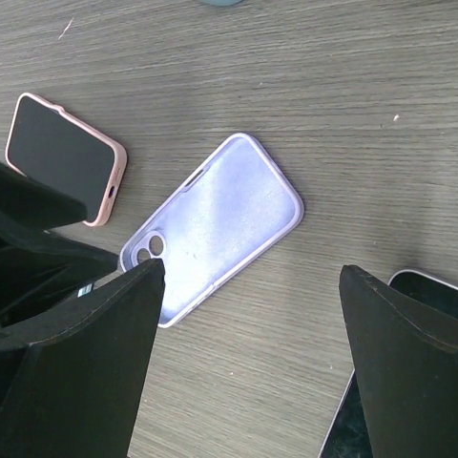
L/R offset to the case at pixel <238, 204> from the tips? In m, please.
left: 0.011 m
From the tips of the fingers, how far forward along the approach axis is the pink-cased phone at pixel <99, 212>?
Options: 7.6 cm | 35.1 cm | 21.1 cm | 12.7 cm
12.7 cm
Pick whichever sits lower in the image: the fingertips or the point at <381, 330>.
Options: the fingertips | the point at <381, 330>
the point at <381, 330>
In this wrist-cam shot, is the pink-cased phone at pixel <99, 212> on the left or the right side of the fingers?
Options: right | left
left
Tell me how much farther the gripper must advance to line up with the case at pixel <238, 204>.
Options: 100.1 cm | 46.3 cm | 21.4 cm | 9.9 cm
9.9 cm
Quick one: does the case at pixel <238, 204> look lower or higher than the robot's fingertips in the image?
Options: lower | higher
higher
